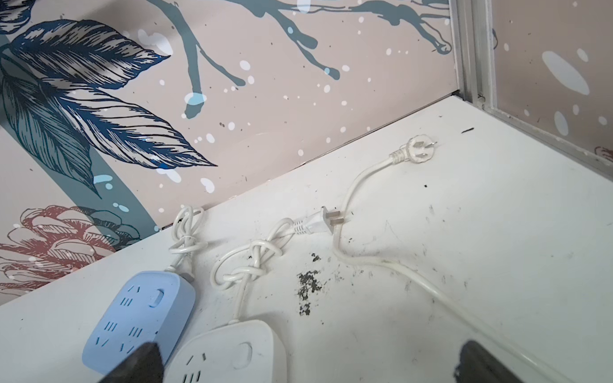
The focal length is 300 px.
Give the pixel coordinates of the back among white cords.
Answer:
(392,264)

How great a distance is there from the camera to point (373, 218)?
332mm

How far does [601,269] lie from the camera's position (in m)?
0.210

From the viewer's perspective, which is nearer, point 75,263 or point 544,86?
point 544,86

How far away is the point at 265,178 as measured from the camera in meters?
0.518

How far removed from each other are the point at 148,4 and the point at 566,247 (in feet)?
1.650

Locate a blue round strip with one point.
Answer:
(140, 319)

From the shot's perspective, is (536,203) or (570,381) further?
(536,203)

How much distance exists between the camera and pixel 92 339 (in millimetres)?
315

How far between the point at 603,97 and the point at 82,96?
625 millimetres

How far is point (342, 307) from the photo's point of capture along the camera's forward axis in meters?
0.268

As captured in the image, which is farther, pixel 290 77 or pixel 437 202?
pixel 290 77

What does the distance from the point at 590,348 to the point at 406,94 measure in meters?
0.385

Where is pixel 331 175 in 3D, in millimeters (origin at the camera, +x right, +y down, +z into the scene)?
(36, -21, 425)

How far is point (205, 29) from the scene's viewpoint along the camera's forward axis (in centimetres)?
40.2

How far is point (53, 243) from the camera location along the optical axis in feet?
1.690

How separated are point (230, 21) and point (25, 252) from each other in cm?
50.0

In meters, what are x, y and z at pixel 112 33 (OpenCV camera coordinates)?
(-0.253, -0.193, 0.388)

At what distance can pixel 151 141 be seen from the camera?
463 millimetres
